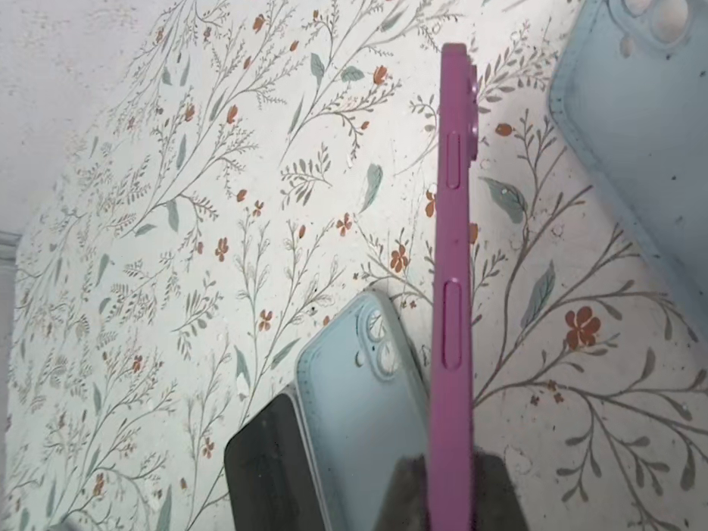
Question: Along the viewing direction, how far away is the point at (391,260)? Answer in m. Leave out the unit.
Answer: 0.276

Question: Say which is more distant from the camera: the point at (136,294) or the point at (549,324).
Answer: point at (136,294)

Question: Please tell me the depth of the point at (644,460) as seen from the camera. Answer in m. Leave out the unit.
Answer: 0.171

